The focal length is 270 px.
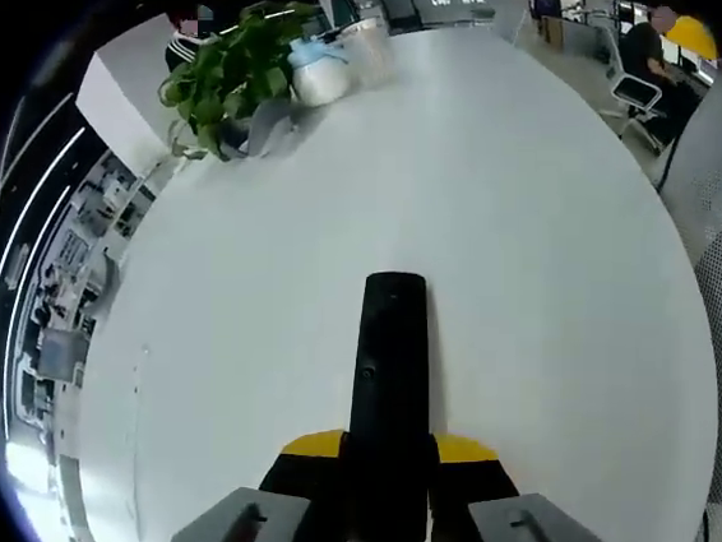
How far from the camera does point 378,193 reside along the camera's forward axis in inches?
9.59

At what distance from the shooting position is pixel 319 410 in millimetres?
155

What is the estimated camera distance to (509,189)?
0.192 metres

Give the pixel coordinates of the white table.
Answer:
[542,290]

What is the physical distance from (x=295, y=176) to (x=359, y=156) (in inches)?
3.40

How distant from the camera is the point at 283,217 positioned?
0.280m

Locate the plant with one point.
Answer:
(230, 73)

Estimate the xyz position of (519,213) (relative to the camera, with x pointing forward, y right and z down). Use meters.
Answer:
(0.177, 0.119, -0.047)

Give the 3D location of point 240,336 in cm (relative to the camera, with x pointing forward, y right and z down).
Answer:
(21.5, -10.7, 5.4)

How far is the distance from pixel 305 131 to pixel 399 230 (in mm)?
308

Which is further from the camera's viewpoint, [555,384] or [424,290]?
[424,290]

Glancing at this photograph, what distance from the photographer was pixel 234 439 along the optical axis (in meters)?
0.165

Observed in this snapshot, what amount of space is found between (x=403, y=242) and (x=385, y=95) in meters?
0.338

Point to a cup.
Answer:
(370, 50)

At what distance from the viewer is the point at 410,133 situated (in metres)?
0.287

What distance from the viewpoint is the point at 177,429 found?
0.192 meters

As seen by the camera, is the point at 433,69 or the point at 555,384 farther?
the point at 433,69

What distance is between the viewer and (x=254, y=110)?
0.387 m

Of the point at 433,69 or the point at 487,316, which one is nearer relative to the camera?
the point at 487,316

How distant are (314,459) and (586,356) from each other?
152mm

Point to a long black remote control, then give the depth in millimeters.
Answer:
(390, 366), 121 millimeters
